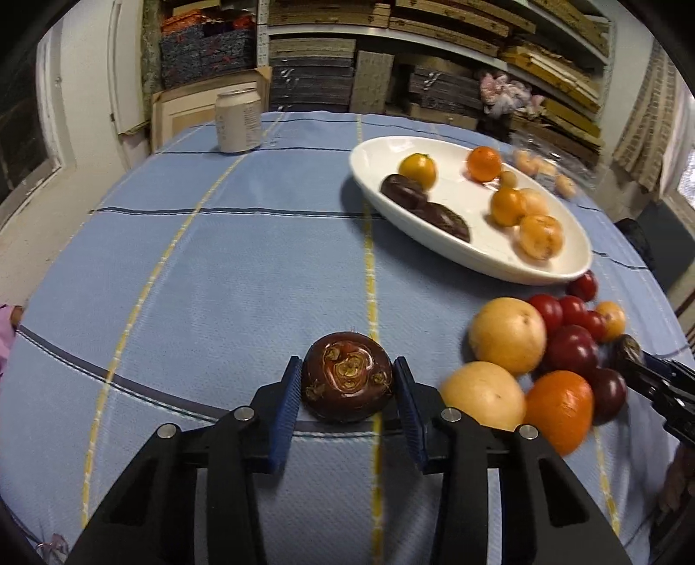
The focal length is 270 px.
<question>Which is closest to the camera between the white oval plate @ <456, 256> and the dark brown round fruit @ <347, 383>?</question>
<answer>the dark brown round fruit</answer>
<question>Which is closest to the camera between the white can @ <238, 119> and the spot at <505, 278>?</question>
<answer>the spot at <505, 278></answer>
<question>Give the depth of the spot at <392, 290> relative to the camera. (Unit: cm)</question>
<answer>16.8 centimetres</answer>
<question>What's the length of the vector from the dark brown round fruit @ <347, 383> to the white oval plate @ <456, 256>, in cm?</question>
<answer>10.4 centimetres</answer>
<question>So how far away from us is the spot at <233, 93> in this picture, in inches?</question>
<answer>9.7 inches</answer>
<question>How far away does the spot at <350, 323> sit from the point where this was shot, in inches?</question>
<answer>5.9 inches</answer>
